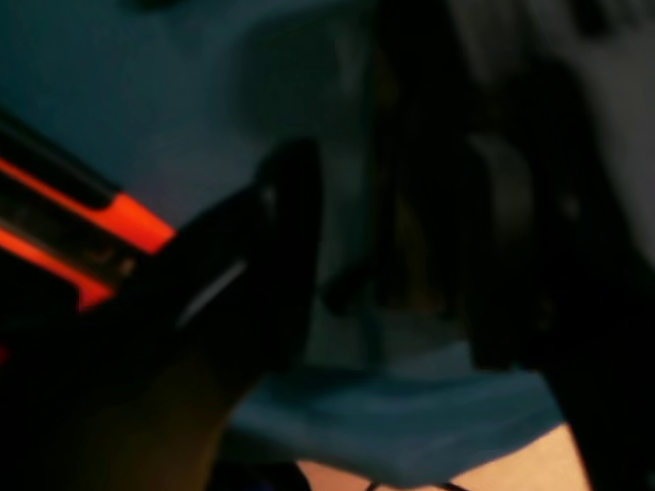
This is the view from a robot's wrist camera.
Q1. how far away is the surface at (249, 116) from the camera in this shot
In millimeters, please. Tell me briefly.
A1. The estimated depth of the surface at (249, 116) from the camera is 152 millimeters.

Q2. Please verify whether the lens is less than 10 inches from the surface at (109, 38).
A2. Yes.

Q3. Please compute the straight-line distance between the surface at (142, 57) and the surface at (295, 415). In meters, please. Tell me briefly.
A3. distance from the surface at (142, 57) to the surface at (295, 415) is roughly 0.108 meters

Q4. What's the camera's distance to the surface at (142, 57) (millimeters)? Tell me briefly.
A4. Measured from the camera, the surface at (142, 57) is 147 millimeters away.

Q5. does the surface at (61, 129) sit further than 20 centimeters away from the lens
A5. No.

